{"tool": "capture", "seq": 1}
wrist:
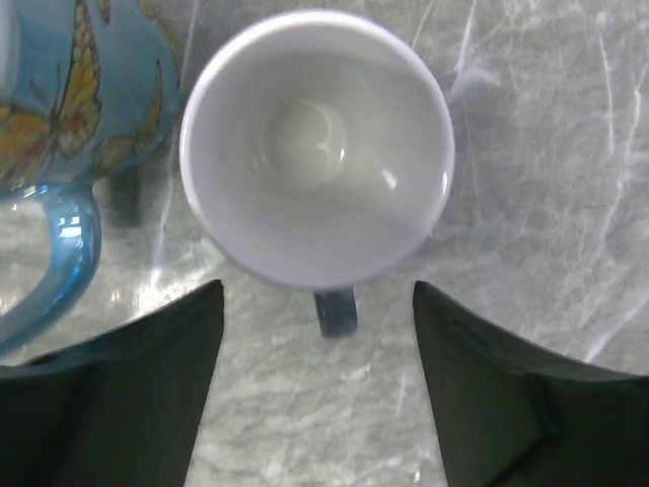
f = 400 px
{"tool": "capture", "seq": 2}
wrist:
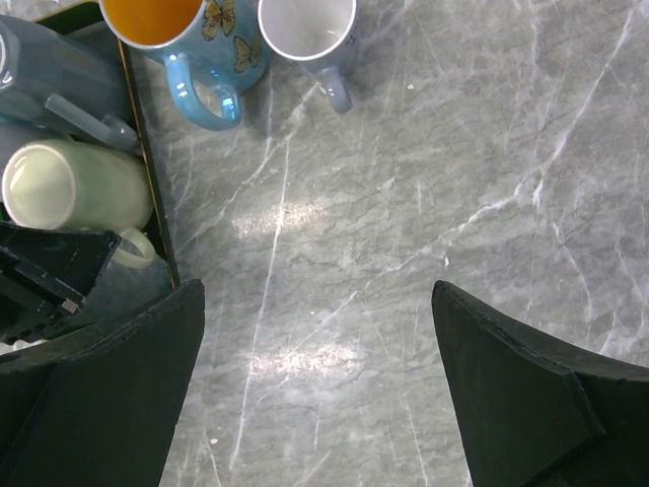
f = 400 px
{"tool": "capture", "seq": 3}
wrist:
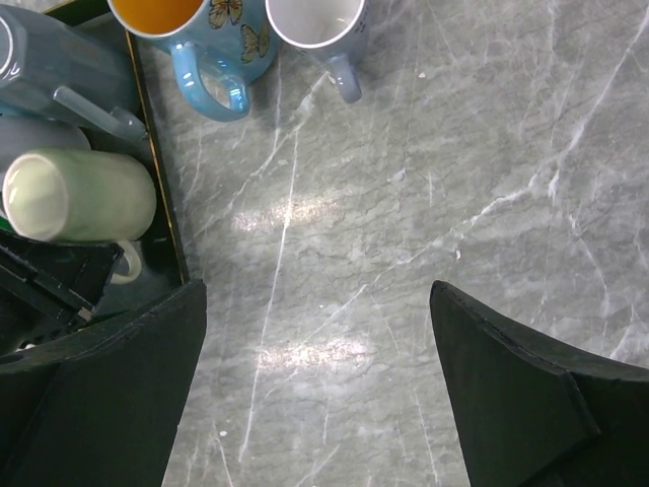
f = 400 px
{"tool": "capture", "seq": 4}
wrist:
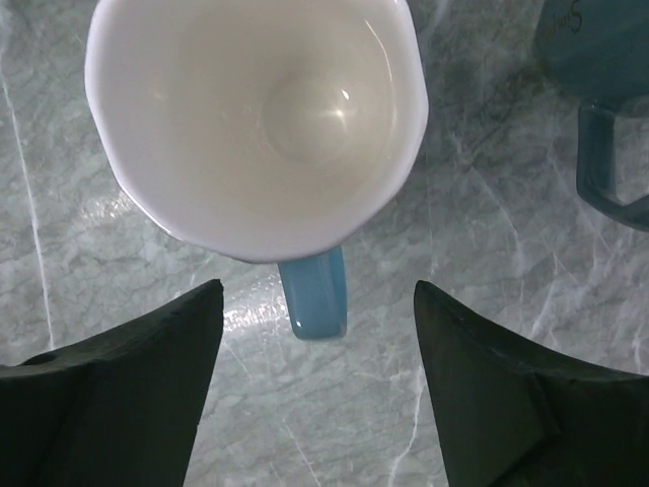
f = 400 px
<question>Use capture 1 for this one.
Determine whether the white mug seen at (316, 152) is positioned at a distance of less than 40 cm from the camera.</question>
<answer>yes</answer>
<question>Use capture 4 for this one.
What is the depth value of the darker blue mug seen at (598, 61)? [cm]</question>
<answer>Maybe 13.5 cm.</answer>
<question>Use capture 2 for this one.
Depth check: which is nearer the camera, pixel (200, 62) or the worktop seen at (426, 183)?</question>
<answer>Looks like pixel (200, 62).</answer>
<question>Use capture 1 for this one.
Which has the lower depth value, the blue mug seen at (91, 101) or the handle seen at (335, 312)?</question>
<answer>The blue mug is in front.</answer>
